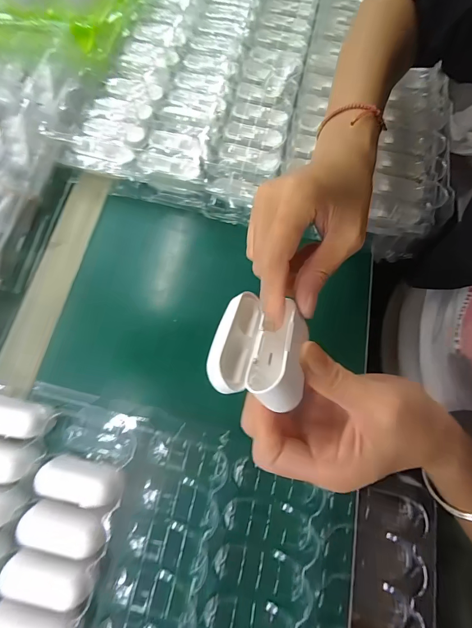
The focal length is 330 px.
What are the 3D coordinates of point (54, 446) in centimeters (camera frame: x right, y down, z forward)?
(-14.7, 10.0, 29.6)

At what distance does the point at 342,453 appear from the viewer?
0.20m

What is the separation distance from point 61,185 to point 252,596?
0.40 metres

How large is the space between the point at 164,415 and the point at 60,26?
15.76 inches

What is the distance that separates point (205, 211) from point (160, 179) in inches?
2.17

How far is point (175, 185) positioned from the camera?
0.32m

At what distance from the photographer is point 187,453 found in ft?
0.99

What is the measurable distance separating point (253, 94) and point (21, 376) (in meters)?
0.37

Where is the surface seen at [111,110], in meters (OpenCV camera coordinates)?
(-0.134, -0.225, 0.326)

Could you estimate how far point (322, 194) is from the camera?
0.587 feet

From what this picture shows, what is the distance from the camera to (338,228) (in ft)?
0.63

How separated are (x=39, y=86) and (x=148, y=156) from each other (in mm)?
155

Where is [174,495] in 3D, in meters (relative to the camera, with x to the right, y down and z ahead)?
(-0.049, 0.138, 0.296)

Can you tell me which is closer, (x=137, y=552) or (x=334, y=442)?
(x=334, y=442)

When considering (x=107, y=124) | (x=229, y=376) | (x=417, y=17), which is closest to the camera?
(x=229, y=376)

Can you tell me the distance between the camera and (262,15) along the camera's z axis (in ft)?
1.18

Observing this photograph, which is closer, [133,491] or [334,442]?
[334,442]

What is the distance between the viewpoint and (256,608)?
28.1 cm

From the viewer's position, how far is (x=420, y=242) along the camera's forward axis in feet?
0.97

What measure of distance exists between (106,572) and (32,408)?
0.448 feet

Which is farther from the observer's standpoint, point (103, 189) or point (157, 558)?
point (103, 189)

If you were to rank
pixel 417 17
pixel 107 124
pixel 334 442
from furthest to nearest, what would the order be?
pixel 107 124 → pixel 417 17 → pixel 334 442

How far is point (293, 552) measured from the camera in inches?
11.17
